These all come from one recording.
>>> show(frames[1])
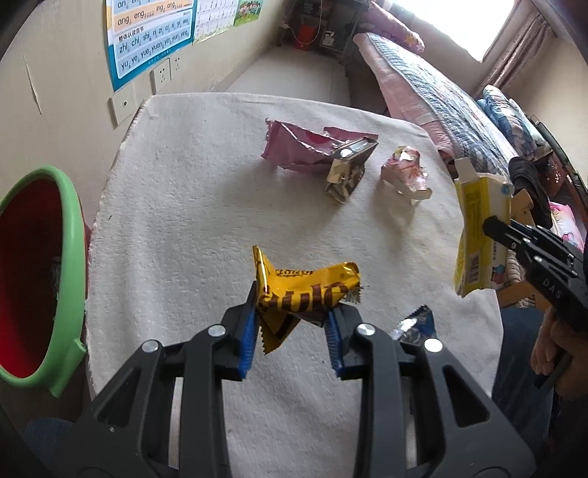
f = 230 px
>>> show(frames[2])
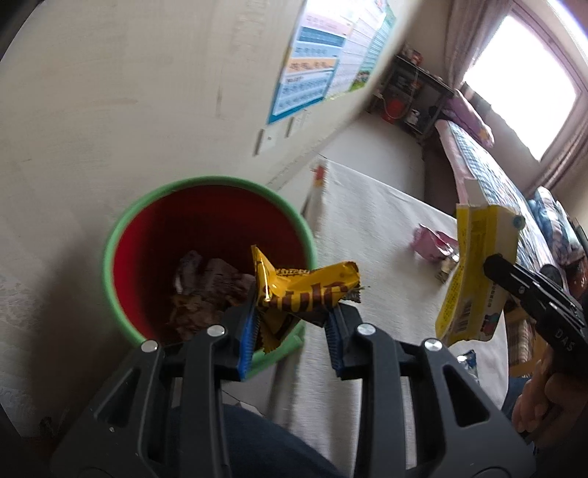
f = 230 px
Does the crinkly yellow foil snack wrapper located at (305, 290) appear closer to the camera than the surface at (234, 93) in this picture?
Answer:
yes
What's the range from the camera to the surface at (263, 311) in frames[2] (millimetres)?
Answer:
99
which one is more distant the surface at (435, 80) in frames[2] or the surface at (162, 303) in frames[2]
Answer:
surface at (435, 80) in frames[2]
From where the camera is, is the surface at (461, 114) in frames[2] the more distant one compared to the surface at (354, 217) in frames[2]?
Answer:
yes
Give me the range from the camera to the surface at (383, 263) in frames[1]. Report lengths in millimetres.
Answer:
220
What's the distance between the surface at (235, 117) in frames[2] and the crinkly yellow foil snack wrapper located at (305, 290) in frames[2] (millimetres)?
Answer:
429
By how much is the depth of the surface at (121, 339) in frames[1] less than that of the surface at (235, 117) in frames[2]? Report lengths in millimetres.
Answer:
294
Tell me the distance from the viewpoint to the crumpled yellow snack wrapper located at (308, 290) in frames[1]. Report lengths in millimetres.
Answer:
99
